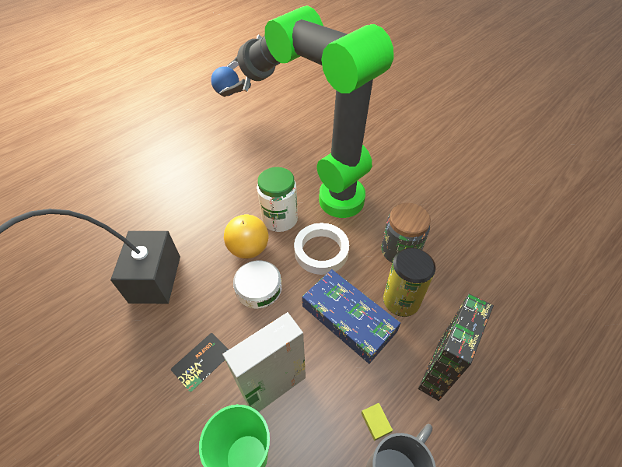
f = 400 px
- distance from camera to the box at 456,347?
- Roughly 50.3 centimetres.
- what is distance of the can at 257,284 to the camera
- Roughly 70.7 centimetres.
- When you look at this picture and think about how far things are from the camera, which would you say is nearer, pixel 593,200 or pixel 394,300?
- Pixel 394,300.
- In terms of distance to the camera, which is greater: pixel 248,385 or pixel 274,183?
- Pixel 274,183.
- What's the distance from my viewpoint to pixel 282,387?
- Roughly 60.3 centimetres.
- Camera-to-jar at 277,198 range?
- Roughly 74.2 centimetres.
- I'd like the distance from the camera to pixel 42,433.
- Roughly 59.5 centimetres.
